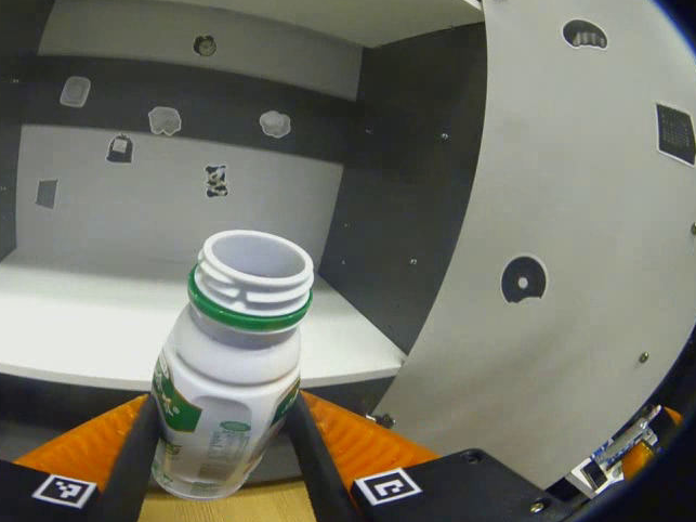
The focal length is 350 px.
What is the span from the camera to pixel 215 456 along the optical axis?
110mm

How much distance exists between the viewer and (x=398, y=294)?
0.416 metres

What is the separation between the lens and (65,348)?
21.3cm

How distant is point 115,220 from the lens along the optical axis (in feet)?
1.333

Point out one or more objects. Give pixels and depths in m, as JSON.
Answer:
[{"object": "cabinet shelf", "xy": [52, 328], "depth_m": 0.227}, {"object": "bottle", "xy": [233, 360], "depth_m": 0.091}]

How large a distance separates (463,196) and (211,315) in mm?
306

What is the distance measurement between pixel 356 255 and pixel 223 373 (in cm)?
41.7

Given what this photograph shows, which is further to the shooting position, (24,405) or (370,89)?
(370,89)

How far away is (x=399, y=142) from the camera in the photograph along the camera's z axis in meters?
0.426

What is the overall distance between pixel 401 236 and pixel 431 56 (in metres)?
0.260

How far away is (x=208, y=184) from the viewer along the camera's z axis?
1.493 feet

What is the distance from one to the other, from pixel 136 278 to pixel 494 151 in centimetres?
45.0

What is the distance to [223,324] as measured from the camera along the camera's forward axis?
0.085 meters

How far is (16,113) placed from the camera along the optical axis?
247 mm

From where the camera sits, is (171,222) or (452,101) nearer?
(452,101)

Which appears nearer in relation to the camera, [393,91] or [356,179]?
[393,91]

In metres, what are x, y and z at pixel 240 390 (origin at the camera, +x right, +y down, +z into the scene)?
(-0.029, 0.045, 0.095)

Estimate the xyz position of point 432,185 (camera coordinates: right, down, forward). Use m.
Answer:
(0.099, -0.091, 0.376)
